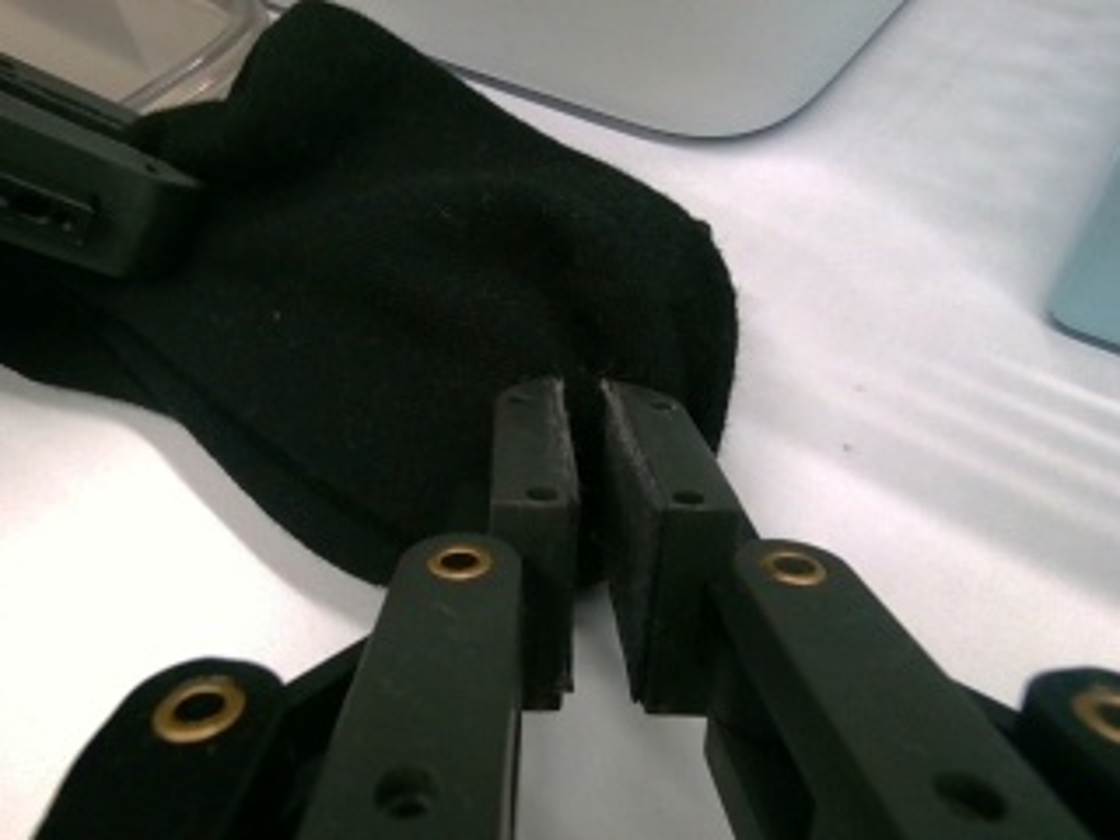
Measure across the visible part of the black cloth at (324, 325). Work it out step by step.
Physical size: about 7.9 cm
Edge pixels: (233, 478), (467, 88)
Size in pixels = sqrt((467 - 233)^2 + (478 - 88)^2) = 455 px
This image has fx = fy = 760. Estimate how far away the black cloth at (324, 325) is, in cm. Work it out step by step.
Distance = focal length * physical size / size in pixels = 760 * 7.9 / 455 = 13.2 cm
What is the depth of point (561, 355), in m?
0.106
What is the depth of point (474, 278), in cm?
11.7
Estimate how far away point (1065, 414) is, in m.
0.126
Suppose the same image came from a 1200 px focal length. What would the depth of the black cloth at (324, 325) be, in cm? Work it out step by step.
Distance = focal length * physical size / size in pixels = 1200 * 7.9 / 455 = 20.8 cm
